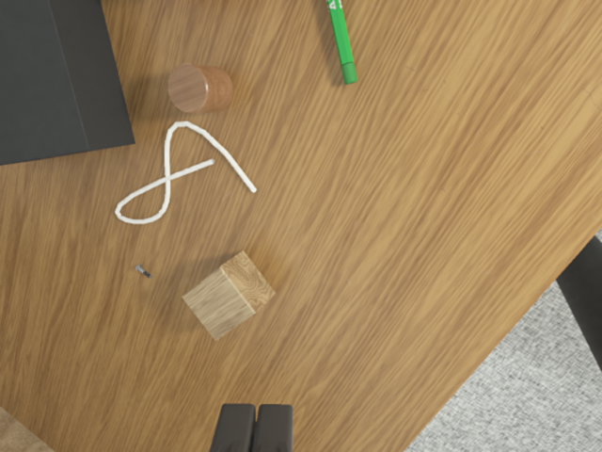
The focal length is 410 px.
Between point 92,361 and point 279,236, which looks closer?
point 279,236

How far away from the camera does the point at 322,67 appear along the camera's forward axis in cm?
30.2

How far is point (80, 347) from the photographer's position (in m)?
0.493

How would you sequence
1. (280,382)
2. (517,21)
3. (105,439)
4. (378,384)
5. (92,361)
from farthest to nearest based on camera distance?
(105,439), (92,361), (280,382), (378,384), (517,21)

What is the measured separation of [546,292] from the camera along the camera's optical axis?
1.146 m

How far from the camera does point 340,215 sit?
329 millimetres

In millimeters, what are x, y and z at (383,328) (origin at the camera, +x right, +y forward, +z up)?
(68, 343, -85)

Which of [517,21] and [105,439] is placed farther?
[105,439]

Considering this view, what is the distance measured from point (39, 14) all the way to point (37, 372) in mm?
442

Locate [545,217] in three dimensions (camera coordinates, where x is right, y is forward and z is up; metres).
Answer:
(0.164, 0.277, 0.005)

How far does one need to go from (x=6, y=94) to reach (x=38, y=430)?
1.553 feet

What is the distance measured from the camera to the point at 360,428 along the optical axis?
1.245ft

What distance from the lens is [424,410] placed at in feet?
1.149

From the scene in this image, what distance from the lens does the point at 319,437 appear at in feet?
1.311

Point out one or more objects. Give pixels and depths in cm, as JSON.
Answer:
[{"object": "box", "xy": [58, 81], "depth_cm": 32.4}, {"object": "block", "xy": [229, 296], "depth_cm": 33.9}, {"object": "cylinder", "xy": [199, 88], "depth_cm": 29.9}, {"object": "bolt", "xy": [143, 271], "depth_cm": 41.5}]

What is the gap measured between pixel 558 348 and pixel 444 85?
3.899ft

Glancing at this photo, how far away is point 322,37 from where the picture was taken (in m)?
0.296

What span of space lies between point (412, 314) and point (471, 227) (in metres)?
0.084
